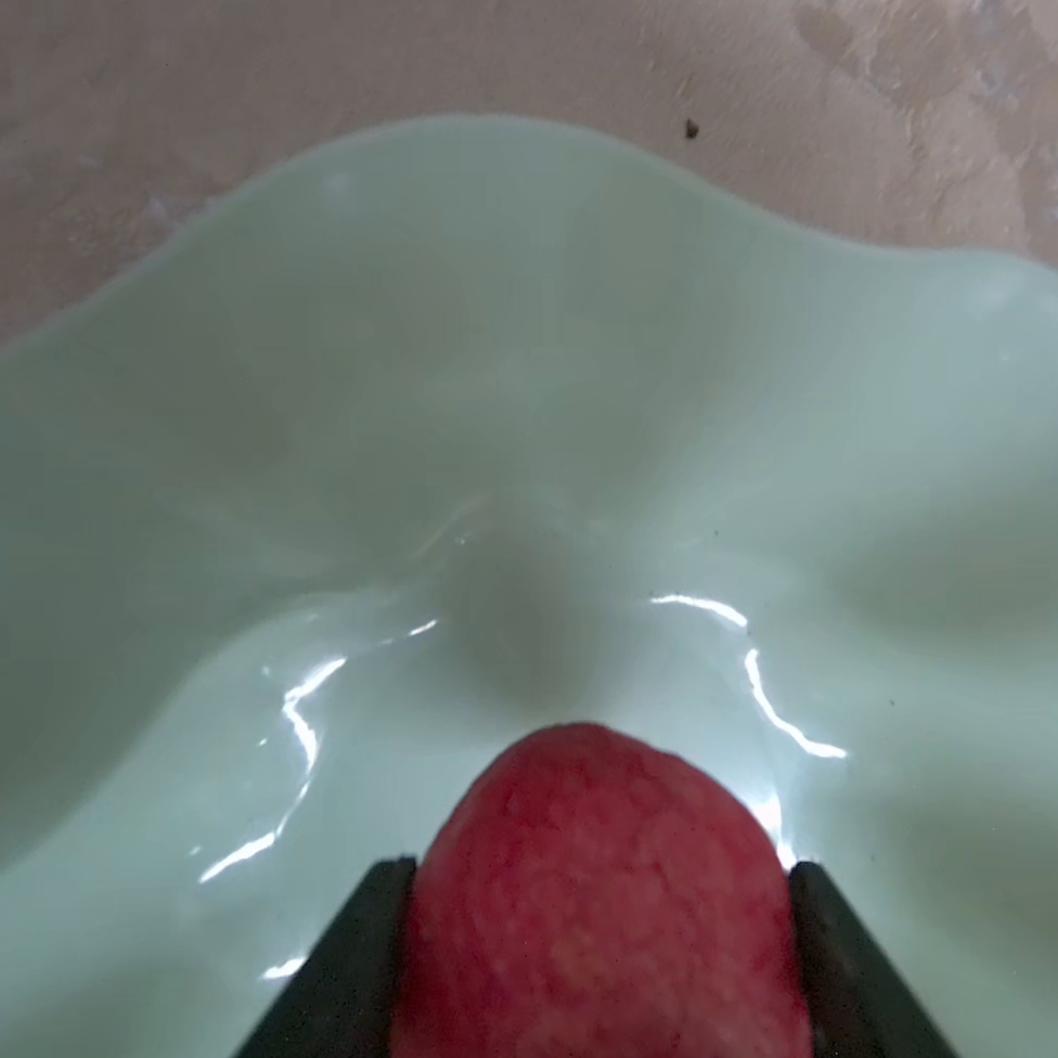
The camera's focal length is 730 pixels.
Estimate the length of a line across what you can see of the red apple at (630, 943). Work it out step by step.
Real size ≈ 4.4 cm
Edges: (404, 943), (794, 943)
Size in pixels = 794 - 404 = 390 px
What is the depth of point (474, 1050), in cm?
7.3
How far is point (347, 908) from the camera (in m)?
0.083
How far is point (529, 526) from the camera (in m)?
0.140
